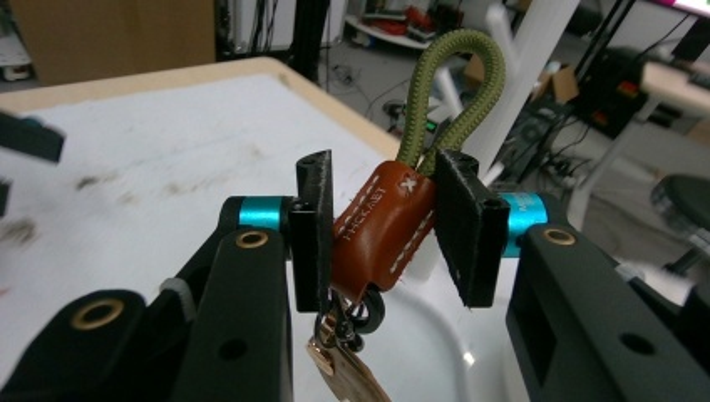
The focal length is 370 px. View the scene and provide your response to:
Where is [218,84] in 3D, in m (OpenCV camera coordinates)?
(-0.191, -0.163, 0.510)

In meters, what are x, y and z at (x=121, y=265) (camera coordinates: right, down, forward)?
(-0.173, 0.048, 0.269)

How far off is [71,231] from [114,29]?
187.9cm

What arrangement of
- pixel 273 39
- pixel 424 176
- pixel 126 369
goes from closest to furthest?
pixel 126 369 < pixel 424 176 < pixel 273 39

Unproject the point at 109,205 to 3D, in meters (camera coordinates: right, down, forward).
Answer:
(-0.210, 0.004, 0.310)

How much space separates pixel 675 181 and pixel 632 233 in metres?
1.001

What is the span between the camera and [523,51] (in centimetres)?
18.9

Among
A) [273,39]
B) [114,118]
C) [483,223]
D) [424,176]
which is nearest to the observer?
[483,223]

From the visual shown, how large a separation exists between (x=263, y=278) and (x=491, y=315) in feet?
0.872

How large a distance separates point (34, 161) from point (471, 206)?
15.85 inches

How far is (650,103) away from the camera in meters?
1.352

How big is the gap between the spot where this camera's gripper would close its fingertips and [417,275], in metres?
0.197

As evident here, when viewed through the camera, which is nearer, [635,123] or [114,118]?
[114,118]

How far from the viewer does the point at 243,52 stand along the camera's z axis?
2142mm

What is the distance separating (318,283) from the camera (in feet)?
0.271

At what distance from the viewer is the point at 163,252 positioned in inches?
11.24

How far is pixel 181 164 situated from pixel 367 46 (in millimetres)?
2892

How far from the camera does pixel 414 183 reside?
0.343 feet

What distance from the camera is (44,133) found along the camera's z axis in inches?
9.43

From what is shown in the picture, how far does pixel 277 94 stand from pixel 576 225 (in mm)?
1473

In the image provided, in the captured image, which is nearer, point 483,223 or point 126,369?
point 126,369

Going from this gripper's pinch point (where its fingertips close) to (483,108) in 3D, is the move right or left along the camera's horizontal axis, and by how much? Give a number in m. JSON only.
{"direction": "right", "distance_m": 0.032}

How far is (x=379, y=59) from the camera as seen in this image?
9.149ft

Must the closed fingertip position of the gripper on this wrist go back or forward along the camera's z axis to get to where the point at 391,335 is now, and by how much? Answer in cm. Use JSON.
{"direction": "forward", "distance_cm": 15.7}

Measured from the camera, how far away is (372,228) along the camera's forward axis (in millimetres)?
98

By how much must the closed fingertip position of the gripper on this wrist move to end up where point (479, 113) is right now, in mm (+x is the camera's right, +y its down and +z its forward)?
(31, -34, 4)

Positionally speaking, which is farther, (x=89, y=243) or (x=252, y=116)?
(x=252, y=116)
